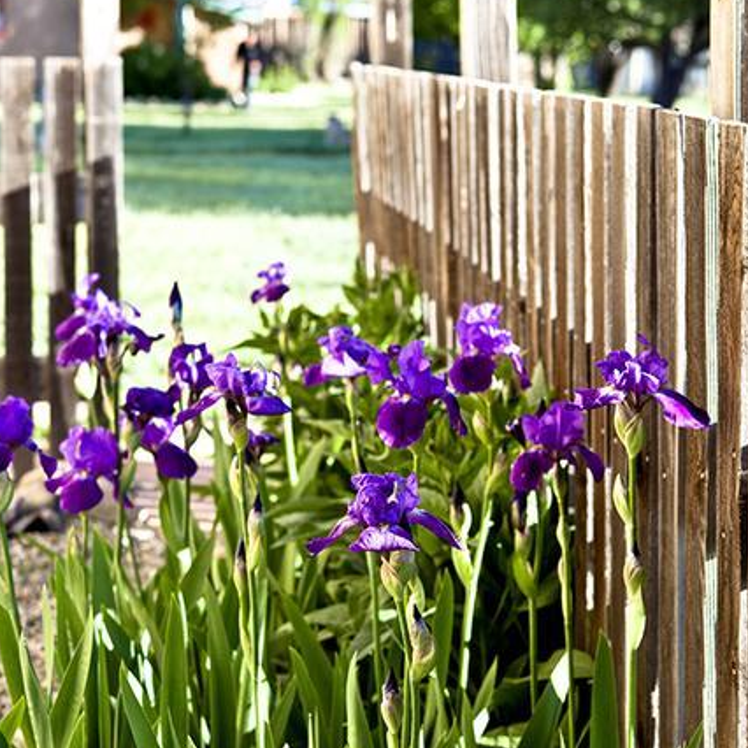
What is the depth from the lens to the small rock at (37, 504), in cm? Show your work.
Edges: (36, 467), (36, 532)
Physical span across the line of sight ≈ 21.5 cm
Span in the image = 532 − 467 = 65 px
Focal length ≈ 1790 px
Depth = focal length × physical span ÷ span in the image = 1790 × 21.5 ÷ 65 = 592.1 cm
